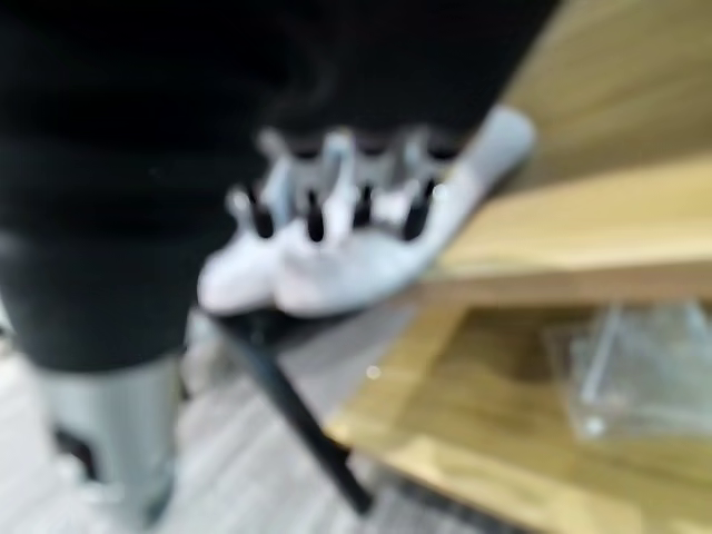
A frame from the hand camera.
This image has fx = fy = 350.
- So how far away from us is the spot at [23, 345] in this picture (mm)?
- 71 mm
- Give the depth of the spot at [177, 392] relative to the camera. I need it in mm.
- 109 mm
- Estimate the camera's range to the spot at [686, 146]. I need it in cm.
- 19.1 cm
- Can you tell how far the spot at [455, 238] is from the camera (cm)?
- 19.3 cm
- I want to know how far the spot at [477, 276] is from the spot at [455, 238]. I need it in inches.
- 1.8 in
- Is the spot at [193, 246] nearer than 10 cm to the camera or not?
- yep
